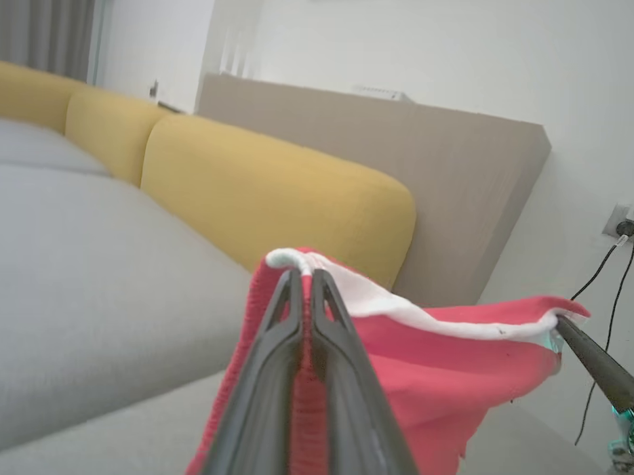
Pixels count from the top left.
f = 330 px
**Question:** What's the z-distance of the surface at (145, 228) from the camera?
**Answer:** ~884 mm.

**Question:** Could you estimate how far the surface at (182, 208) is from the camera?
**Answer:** ~1186 mm.

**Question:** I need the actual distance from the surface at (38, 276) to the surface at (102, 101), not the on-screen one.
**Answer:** ~1553 mm.

